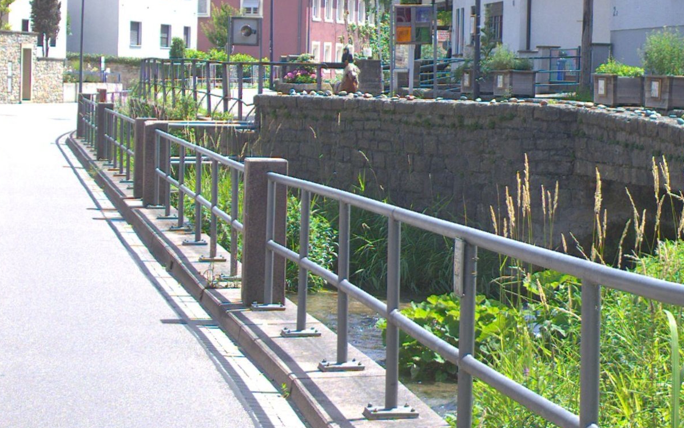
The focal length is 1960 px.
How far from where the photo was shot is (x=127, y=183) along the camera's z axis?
3050 centimetres

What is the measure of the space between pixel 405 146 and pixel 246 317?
31.0 ft

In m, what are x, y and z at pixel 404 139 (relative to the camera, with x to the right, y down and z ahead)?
(0.75, -0.88, 23.51)

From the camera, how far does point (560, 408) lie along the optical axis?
7616mm

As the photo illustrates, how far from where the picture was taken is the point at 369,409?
990cm

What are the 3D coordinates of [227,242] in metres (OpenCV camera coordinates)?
(-1.08, 0.27, 18.50)

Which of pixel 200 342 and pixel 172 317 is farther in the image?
pixel 172 317

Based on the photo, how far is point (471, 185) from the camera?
73.8 ft

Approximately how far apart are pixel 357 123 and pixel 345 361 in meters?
12.8

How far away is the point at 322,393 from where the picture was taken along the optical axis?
10509 mm

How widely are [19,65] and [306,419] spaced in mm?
68564

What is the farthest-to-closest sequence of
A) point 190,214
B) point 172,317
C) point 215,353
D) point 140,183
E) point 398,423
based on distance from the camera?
point 140,183 > point 190,214 > point 172,317 > point 215,353 > point 398,423

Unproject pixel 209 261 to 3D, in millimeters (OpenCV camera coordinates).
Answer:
(-1254, 443, 18556)

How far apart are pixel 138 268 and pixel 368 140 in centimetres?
590

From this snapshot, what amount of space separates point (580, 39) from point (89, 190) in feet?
80.5

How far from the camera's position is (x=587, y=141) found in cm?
2124

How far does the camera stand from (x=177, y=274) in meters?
18.7

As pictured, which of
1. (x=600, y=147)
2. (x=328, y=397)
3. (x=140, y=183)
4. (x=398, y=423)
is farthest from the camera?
(x=140, y=183)

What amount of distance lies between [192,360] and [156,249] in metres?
8.93

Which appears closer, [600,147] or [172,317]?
[172,317]

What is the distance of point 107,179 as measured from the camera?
110 ft

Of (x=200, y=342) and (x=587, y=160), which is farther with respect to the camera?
(x=587, y=160)

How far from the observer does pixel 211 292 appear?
55.4 ft
